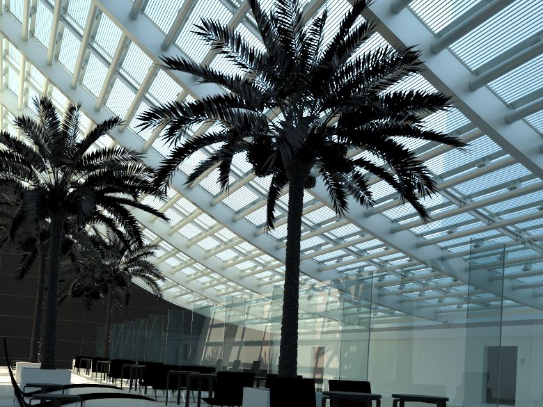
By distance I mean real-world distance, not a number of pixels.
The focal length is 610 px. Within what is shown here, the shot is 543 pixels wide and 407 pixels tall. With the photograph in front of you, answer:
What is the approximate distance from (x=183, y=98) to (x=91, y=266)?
11287 mm

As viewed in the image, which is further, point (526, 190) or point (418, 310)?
point (526, 190)

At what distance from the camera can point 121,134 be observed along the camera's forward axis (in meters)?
21.3

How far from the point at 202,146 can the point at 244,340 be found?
591cm

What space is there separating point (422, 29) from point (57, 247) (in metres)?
8.80

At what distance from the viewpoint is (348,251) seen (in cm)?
2045

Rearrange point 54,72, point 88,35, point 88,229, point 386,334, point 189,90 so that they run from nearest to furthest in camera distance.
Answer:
point 386,334 < point 189,90 < point 88,35 < point 54,72 < point 88,229

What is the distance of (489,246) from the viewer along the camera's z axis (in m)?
7.15

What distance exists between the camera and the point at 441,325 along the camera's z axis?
7.99 meters

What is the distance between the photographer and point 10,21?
20.6 metres

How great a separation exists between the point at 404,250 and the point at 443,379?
393 inches

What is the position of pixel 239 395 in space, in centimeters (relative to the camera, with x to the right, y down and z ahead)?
(-56, 332, 1023)

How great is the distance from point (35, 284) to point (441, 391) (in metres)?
33.2

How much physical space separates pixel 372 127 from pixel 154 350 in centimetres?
1489

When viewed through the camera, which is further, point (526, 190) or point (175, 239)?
point (175, 239)

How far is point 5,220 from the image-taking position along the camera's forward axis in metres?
18.3

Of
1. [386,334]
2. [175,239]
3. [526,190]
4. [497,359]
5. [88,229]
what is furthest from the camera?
[88,229]

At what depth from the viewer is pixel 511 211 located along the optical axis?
14857 millimetres

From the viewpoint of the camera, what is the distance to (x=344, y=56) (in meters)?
8.54

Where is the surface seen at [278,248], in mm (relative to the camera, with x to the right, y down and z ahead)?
(243, 1654, 22563)

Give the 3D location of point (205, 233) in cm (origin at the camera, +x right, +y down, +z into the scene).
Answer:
(-272, 123, 2518)

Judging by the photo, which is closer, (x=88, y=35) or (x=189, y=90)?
(x=189, y=90)

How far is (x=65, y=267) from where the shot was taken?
26170 mm
